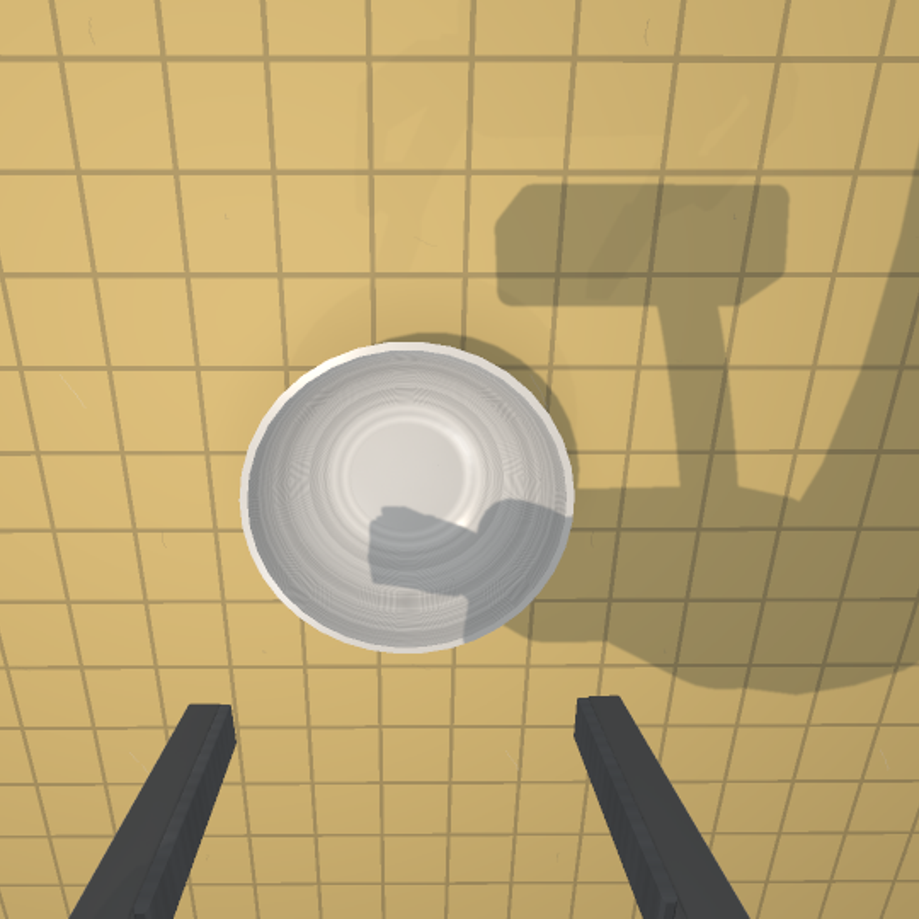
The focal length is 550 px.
Operator: Point (904, 746), relative to the gripper: left side or right side?
Robot: right
Operator: Tell me how much farther the gripper must advance to line up with the bowl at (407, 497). [centimetres]
Robot: 14.5 centimeters
Operator: How far must the end effector move forward until its tips are level with point (904, 746)? [centimetres]
Robot: 14.7 centimeters
Operator: How far left/right must the TCP travel to sit in line with the bowl? [centimetres]
Robot: 0.2 centimeters to the right
Operator: From the hand camera, give point (904, 746)'s vertical offset from the gripper centerline. [centimetres]
Robot: 15.6 centimeters down
